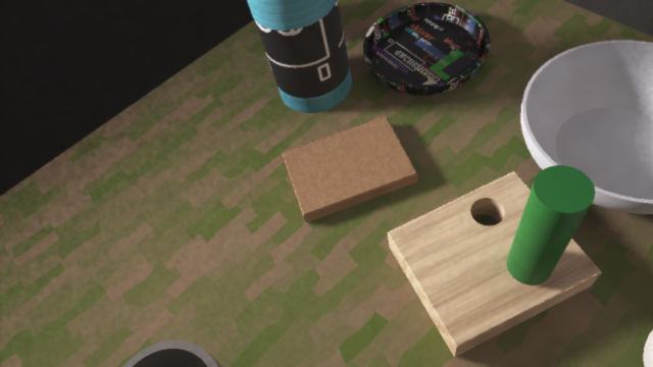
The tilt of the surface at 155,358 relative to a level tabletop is 88 degrees.
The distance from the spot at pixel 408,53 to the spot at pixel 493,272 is 0.176 m.
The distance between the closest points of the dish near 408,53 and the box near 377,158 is 0.023 m.
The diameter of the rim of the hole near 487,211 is 0.017 m.
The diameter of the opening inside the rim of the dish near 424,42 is 0.080 m.
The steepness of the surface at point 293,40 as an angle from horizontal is 90 degrees.
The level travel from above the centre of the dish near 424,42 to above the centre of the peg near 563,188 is 0.171 m.
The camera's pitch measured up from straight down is 35 degrees.
